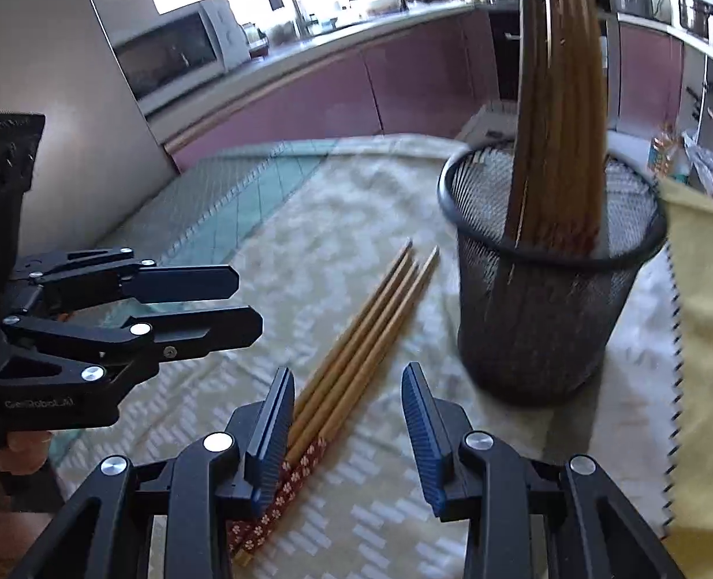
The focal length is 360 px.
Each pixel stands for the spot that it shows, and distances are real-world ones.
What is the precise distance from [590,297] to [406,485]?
0.110 metres

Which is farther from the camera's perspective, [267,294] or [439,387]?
[267,294]

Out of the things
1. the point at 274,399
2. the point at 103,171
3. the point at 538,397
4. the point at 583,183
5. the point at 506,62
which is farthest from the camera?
the point at 506,62

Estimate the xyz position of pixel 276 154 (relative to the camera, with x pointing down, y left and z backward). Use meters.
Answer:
(-0.175, 0.103, -0.430)

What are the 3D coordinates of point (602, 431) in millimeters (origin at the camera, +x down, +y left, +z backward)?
(67, -117, -128)

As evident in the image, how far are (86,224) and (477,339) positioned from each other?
54.9 centimetres

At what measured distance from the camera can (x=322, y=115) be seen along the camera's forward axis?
0.892 meters

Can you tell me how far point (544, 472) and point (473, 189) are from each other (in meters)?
0.112

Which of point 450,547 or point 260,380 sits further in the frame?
point 260,380

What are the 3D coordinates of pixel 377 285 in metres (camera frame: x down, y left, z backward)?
(-0.003, -0.014, -0.226)

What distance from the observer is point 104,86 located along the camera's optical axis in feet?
1.202

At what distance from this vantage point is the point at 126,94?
0.401 meters

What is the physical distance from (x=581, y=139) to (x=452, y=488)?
5.36 inches

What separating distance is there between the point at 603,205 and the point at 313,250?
8.15 inches

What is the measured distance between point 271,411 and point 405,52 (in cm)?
143.9

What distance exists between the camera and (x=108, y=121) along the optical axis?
1.293 feet

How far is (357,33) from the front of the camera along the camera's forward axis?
903 millimetres

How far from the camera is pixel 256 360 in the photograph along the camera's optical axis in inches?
8.35

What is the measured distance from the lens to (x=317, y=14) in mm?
1296

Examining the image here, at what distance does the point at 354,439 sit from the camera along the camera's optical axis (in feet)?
0.534

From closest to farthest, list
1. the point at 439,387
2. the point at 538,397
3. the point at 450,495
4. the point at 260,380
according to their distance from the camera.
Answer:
the point at 450,495
the point at 538,397
the point at 439,387
the point at 260,380

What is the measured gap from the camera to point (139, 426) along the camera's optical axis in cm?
19.3

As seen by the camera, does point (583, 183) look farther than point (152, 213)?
No
